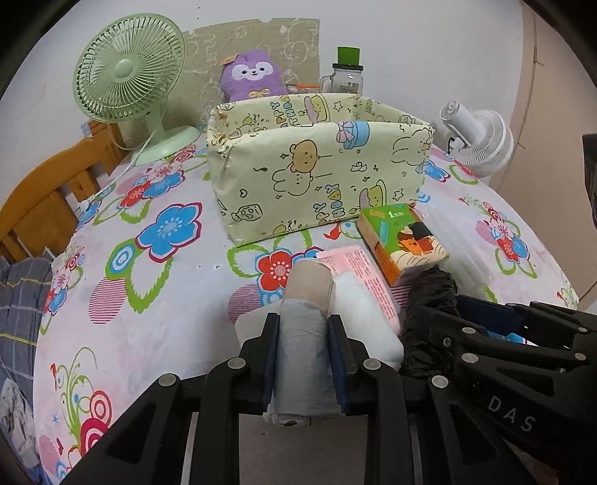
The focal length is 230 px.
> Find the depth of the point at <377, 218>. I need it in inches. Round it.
7 inches
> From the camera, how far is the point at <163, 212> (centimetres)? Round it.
24 centimetres
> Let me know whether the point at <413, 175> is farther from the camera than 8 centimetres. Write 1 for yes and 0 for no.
1
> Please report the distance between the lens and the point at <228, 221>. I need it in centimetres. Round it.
17 centimetres
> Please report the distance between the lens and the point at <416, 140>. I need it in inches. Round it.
6 inches
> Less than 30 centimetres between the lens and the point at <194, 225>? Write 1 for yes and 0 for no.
1
